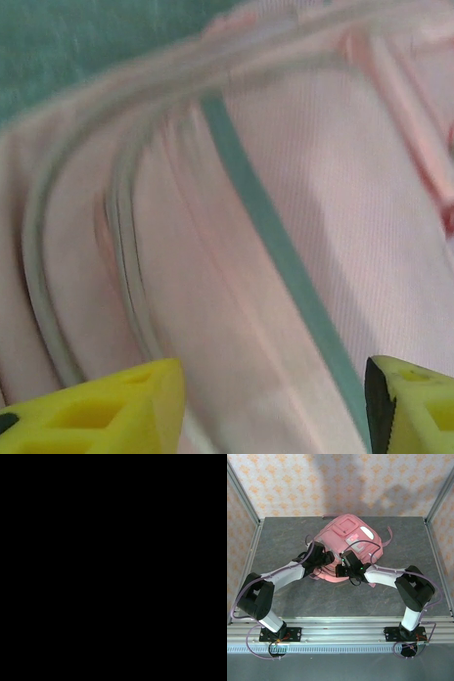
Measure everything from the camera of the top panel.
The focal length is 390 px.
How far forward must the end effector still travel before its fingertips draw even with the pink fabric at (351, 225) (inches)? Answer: I'd say 3.2in.
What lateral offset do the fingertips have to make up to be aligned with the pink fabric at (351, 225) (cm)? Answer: Estimate: 3.3cm to the right.
